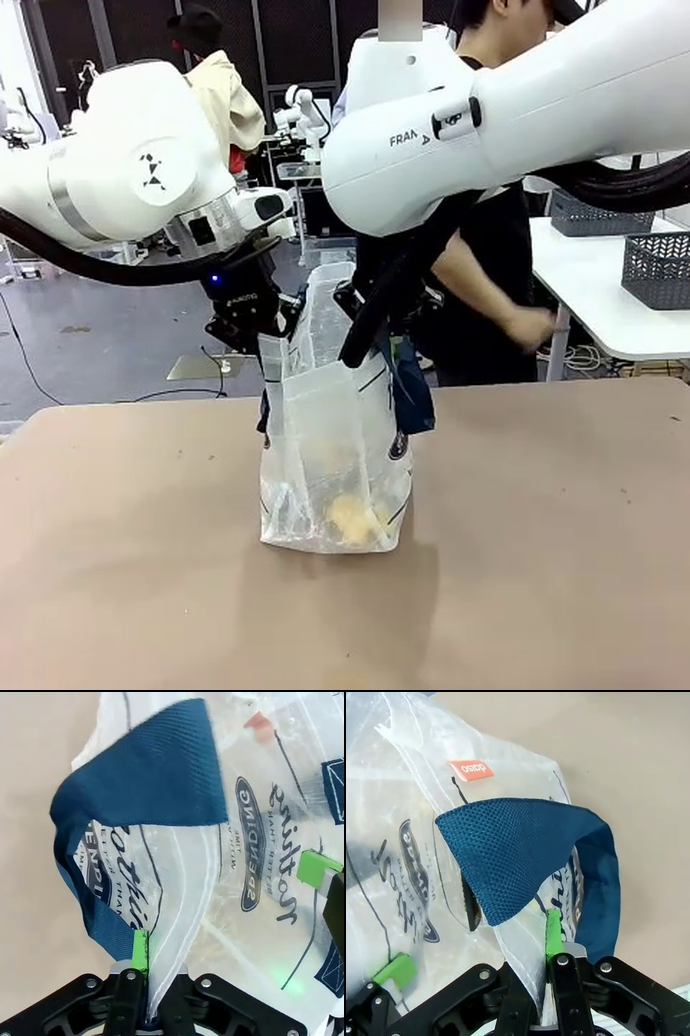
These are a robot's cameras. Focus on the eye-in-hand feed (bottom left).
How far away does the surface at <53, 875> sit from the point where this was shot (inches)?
around 14.0 in
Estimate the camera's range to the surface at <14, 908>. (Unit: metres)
around 0.340 m
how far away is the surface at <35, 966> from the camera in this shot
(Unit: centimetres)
around 36.2 cm
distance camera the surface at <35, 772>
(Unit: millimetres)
around 324 mm
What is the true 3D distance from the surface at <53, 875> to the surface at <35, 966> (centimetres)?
around 15.9 cm
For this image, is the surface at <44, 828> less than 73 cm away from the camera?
yes
